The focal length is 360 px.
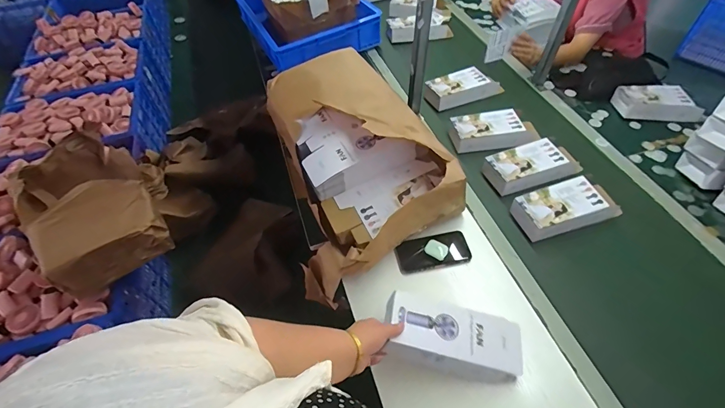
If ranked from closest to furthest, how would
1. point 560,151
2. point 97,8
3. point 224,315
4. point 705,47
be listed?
point 224,315
point 560,151
point 705,47
point 97,8

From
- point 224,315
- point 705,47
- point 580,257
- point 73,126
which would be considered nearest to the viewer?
point 224,315

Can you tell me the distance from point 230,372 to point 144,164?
1243 mm

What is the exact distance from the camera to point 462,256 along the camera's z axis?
80.8 centimetres

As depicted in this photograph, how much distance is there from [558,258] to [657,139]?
50.5cm

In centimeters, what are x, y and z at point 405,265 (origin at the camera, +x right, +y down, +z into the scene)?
(10.3, 14.8, 87.4)

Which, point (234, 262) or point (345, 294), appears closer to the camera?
point (345, 294)

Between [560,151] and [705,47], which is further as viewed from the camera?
[705,47]

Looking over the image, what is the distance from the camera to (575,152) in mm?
959

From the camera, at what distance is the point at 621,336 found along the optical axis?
0.68 m

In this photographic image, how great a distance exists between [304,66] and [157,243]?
682 millimetres

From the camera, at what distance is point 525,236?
821mm

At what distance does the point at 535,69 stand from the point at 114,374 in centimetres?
126.0

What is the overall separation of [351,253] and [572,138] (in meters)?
0.70

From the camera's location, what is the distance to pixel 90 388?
20.2 centimetres

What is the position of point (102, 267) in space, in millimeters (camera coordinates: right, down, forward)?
(-714, 176, 994)

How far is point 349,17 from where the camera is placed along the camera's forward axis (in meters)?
1.27

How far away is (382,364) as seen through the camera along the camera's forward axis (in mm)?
766

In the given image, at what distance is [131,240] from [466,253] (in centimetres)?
90.7

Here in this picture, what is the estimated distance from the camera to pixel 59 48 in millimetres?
1772

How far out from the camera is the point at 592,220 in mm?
806

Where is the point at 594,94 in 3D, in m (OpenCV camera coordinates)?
(0.681, -0.323, 1.060)
